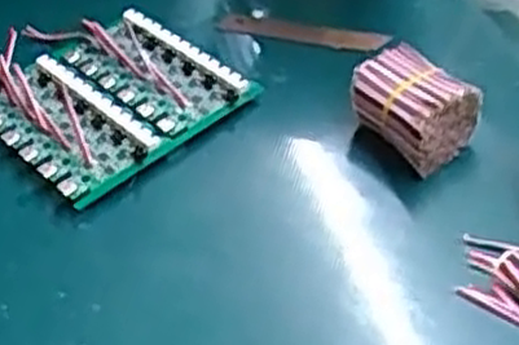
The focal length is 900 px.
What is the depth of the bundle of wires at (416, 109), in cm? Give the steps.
Endpoints: (366, 58), (465, 146)
Physical span ≈ 6.6 cm
Span in pixels = √((465 − 366)² + (146 − 58)²) = 132 px
Depth = focal length × physical span / span in pixels = 900 × 6.6 / 132 = 45.0 cm
